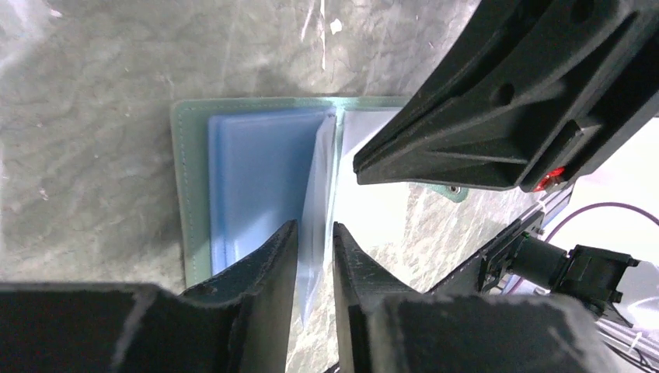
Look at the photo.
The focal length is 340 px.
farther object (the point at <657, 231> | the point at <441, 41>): the point at <657, 231>
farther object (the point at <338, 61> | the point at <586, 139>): the point at <338, 61>
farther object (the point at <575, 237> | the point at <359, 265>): the point at <575, 237>
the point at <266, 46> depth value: 6 inches
